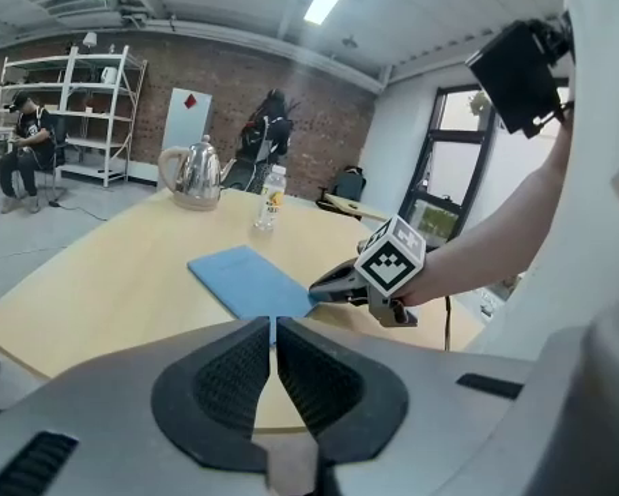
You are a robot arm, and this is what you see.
Query: Need depth of pixel (434, 166) from the camera. Answer in m. No need to be exact.
Result: 2.4
Query: Need depth of pixel (251, 109) from the camera. Answer in m. No need to be exact.
Result: 2.6
Query: Need depth of pixel (411, 270) from the camera. Answer in m. No need to be exact.
Result: 0.3
